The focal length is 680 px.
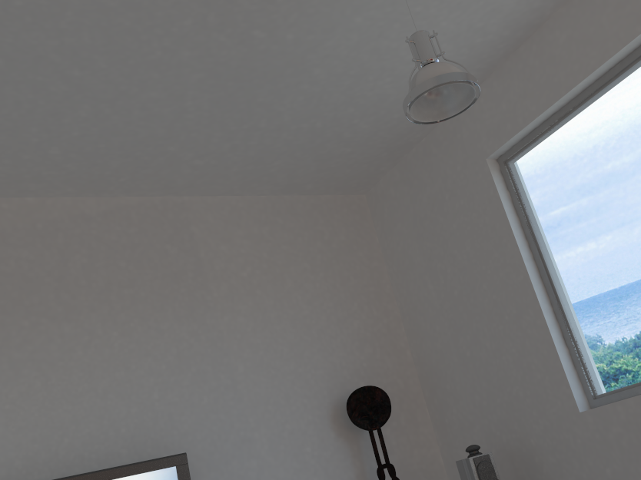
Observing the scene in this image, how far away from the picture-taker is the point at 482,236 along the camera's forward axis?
4879 mm

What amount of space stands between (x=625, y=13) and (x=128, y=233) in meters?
3.57

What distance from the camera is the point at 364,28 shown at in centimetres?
391

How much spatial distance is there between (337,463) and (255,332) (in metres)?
1.12

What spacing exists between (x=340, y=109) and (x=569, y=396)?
7.87 ft

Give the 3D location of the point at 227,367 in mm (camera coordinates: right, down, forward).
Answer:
(-664, 916, 4923)

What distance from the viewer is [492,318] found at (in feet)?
15.8

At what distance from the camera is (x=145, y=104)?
13.4 feet

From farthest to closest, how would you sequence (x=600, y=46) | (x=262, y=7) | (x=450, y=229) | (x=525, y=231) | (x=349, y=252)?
(x=349, y=252) > (x=450, y=229) > (x=525, y=231) > (x=600, y=46) > (x=262, y=7)

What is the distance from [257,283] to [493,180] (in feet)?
6.37

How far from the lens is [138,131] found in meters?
4.35

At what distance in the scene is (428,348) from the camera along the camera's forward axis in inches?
215

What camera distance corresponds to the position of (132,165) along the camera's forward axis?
473cm

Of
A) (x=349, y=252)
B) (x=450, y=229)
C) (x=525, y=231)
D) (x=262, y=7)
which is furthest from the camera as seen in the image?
(x=349, y=252)

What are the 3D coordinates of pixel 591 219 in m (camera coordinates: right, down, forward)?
(1.68, -0.13, 4.21)

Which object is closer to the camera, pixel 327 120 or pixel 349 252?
pixel 327 120

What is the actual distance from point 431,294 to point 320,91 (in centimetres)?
193

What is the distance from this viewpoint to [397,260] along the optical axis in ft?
19.0

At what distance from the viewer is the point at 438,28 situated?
4081 millimetres

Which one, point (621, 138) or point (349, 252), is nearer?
point (621, 138)

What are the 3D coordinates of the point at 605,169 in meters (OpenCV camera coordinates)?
(1.73, -0.43, 4.11)

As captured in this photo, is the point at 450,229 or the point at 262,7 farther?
the point at 450,229

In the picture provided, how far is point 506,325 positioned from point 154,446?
2.50 meters
